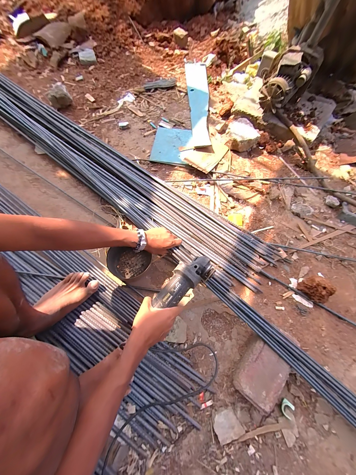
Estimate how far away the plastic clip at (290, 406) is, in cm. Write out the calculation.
Endpoints: (287, 399), (287, 419)
True span ~ 5.1 cm
Span in the image = 419 - 399 = 20 px
Focal length ~ 160 px
Distance from the camera = focal length * true span / span in the image = 160 * 5.1 / 20 = 40.8 cm
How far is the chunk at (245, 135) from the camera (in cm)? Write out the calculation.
Endpoints: (243, 117), (243, 152)
True span ~ 16.8 cm
Span in the image = 152 - 117 = 35 px
Distance from the camera = focal length * true span / span in the image = 160 * 16.8 / 35 = 76.8 cm
